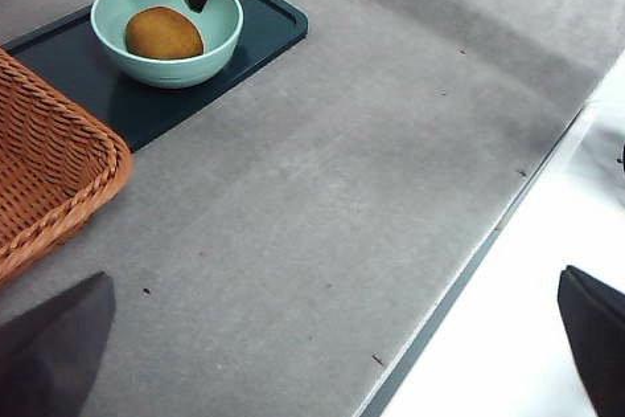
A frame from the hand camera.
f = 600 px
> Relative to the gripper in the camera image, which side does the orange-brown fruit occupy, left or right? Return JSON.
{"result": "left"}
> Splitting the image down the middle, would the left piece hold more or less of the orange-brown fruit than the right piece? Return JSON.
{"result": "more"}
